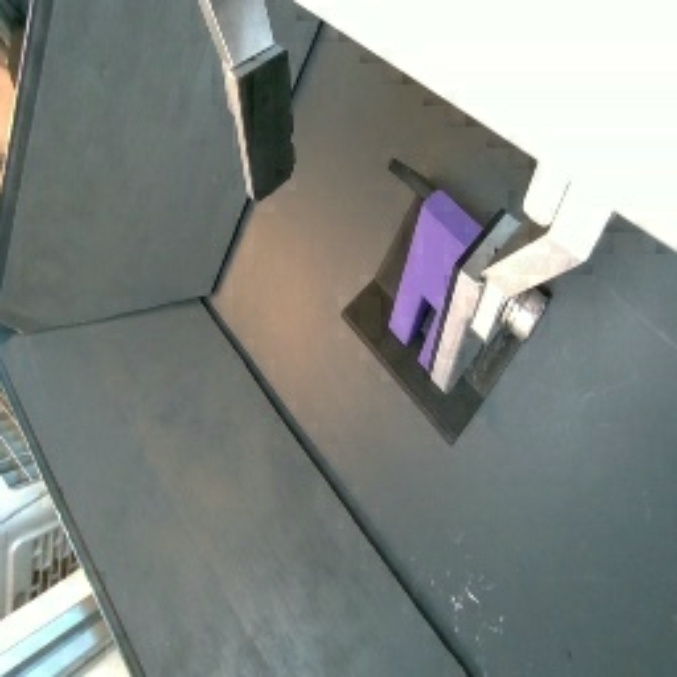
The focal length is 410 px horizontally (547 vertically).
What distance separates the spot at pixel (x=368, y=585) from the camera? Depth: 37.0 centimetres.
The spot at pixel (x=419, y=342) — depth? Roughly 34.0 centimetres from the viewpoint.
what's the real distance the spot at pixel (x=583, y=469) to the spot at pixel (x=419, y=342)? 13.8 centimetres
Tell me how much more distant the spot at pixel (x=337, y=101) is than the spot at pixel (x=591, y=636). 7.4 centimetres farther.
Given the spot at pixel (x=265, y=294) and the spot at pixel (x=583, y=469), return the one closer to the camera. That's the spot at pixel (x=583, y=469).
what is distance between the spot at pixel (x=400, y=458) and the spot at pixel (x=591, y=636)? The distance is about 17.0 centimetres.
